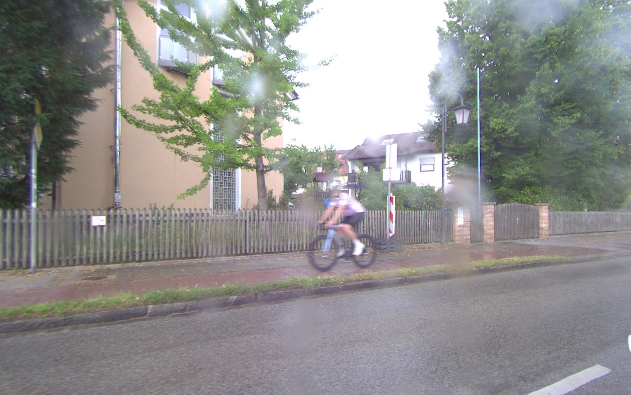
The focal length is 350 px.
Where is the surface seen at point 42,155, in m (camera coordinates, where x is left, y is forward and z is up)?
(5.36, 6.69, 0.79)

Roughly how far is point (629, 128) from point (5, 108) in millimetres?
22244

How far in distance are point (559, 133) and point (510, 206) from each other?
391 centimetres

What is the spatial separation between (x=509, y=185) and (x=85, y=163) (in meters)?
17.6

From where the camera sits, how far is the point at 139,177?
12777 mm

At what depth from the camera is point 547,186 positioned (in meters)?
16.0

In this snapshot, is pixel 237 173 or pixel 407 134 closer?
pixel 237 173

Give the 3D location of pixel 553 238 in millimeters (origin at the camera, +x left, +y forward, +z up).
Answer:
(-9420, 13960, -1580)

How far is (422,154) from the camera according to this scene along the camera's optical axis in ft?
116

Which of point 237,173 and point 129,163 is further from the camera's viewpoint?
point 237,173

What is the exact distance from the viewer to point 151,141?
1316 centimetres

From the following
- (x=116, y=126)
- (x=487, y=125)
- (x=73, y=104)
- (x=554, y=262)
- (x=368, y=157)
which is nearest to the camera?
(x=73, y=104)

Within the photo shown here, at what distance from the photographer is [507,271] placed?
749cm

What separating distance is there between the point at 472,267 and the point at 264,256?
4.58 m

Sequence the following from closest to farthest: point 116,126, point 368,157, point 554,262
point 554,262
point 116,126
point 368,157

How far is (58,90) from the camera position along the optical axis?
6413 mm

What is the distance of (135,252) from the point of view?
22.0ft

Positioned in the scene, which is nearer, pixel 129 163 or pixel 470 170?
pixel 129 163

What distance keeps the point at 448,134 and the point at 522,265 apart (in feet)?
37.5

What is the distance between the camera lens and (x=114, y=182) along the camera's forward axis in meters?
11.9

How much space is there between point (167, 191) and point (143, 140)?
2052 millimetres

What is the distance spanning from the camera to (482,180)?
1657 cm

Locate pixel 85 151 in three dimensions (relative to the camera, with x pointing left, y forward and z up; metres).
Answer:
(7.60, 11.33, 1.45)
